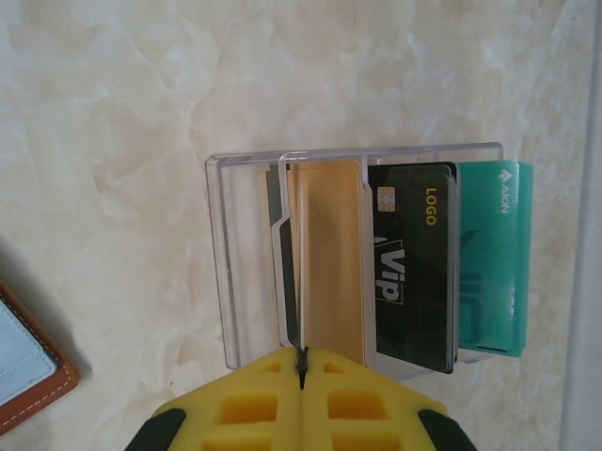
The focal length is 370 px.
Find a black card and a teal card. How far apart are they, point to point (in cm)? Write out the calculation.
Black card: pixel (410, 193), depth ≈ 15.5 cm
Teal card: pixel (496, 199), depth ≈ 15.8 cm
Difference across the image ≈ 3.8 cm
Depth difference = 15.8 − 15.5 = 0.3 cm
Distance = √(difference across the image² + depth difference²) = √(3.8² + 0.3²) = 3.8 cm
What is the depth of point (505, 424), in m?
0.301
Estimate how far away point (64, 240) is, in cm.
14.7
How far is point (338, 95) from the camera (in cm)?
19.4
